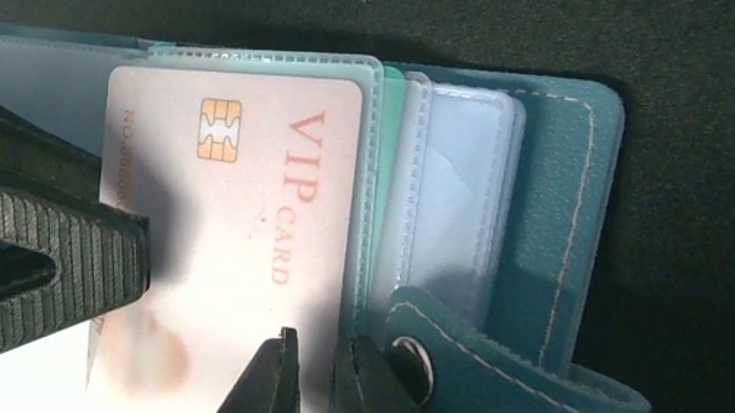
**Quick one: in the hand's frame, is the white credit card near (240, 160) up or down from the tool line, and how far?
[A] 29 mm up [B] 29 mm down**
[A] 29 mm up

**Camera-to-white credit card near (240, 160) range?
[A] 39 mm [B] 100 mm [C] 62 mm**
[B] 100 mm

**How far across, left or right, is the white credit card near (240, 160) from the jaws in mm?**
14 mm left

